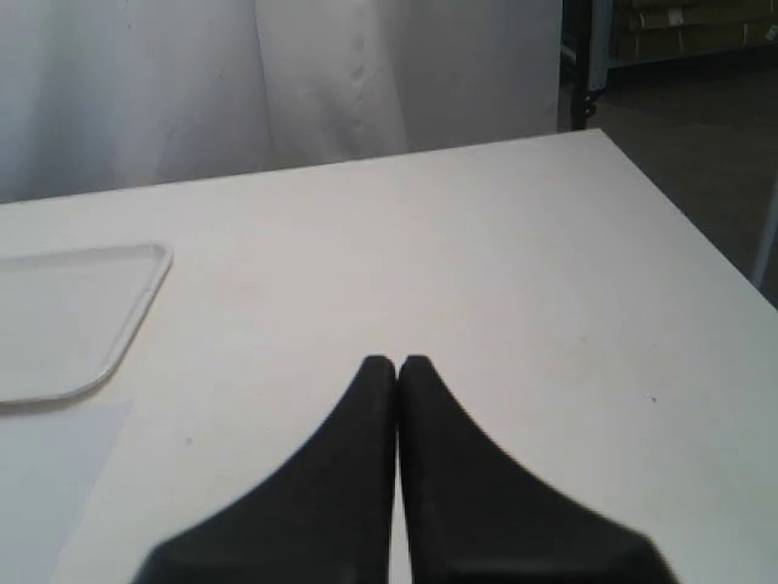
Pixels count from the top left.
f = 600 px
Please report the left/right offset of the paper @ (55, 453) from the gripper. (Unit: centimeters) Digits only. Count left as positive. 20.2
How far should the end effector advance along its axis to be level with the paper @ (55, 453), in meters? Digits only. 0.207
